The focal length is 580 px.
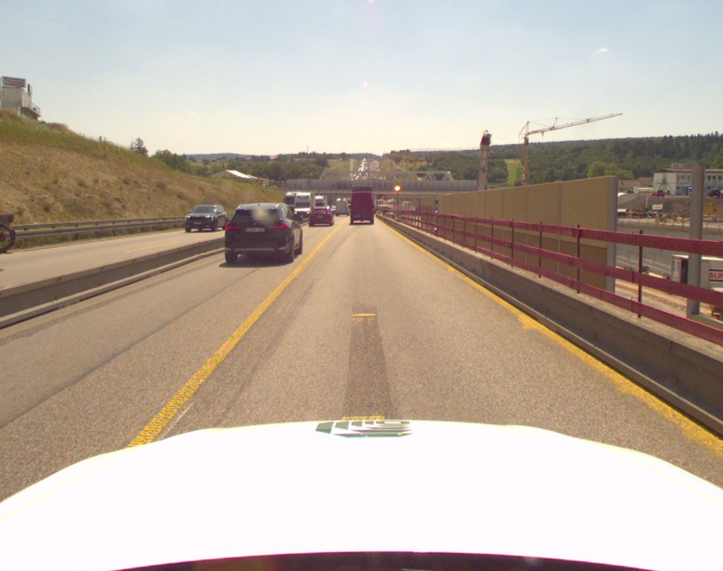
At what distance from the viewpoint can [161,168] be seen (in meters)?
70.6

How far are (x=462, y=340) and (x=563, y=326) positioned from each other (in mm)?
1212

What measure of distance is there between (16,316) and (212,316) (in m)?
2.54

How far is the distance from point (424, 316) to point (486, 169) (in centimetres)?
6184

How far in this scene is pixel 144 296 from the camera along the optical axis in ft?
32.8

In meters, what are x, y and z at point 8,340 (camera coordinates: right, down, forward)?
(-4.06, 0.61, 6.73)

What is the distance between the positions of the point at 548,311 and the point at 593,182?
606 inches

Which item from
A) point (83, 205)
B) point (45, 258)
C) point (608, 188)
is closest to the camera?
point (45, 258)

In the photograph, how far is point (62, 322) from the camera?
25.6ft

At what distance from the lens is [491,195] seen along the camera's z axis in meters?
37.8

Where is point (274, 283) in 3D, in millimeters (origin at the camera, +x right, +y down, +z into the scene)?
(-1732, -76, 11539)

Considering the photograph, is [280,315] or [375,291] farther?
[375,291]

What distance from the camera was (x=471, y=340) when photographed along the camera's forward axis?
6.61m

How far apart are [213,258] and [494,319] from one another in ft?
36.9

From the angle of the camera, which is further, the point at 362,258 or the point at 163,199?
the point at 163,199

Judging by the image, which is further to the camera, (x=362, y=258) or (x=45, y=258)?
(x=45, y=258)

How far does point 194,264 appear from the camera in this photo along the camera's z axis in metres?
15.4

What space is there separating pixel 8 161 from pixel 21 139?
7897mm

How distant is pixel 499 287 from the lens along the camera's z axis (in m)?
9.87

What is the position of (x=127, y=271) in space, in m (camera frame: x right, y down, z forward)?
(-4.73, -0.29, 11.63)

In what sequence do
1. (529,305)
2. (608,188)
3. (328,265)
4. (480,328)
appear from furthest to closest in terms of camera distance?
(608,188) → (328,265) → (529,305) → (480,328)

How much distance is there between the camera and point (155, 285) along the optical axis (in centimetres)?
1141

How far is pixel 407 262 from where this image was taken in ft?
51.0
